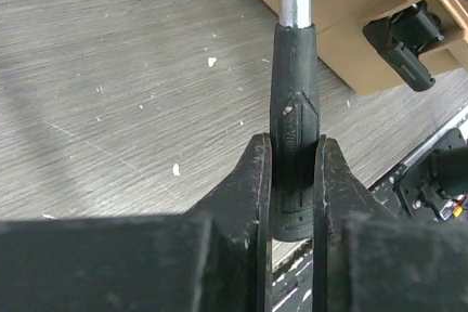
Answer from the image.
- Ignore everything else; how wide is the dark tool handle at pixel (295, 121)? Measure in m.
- About 0.016 meters
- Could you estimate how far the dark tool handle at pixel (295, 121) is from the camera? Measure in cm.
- About 13.1 centimeters
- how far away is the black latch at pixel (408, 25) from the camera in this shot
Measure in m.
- About 0.361 meters
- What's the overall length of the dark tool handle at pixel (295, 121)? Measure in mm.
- About 69 millimeters
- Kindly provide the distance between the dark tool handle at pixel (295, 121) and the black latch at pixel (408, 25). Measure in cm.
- About 25.8 centimeters
